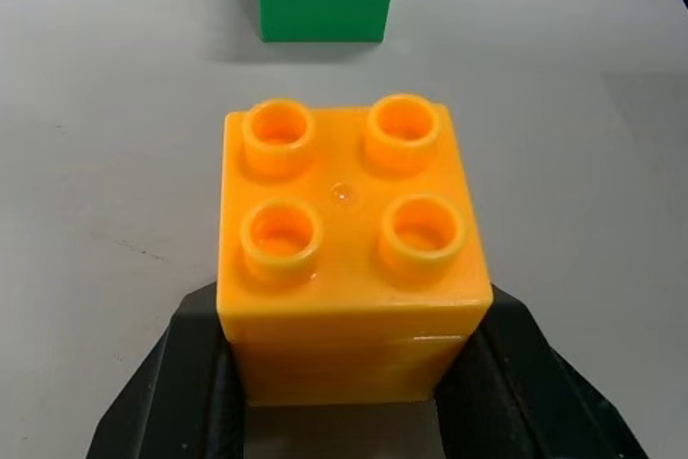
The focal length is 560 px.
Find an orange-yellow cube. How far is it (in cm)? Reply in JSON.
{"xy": [354, 284], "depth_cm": 6.8}
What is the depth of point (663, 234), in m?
0.108
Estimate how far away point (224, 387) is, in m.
0.069
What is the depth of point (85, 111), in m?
0.124
